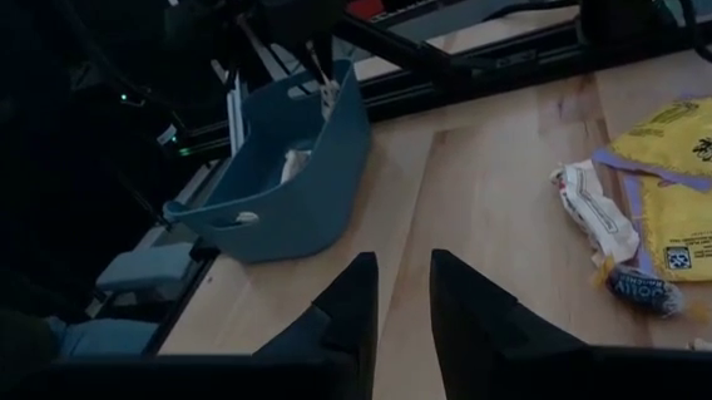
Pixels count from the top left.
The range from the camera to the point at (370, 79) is 0.49 metres.
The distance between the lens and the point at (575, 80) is 0.35 metres.
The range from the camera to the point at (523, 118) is 0.34 metres.
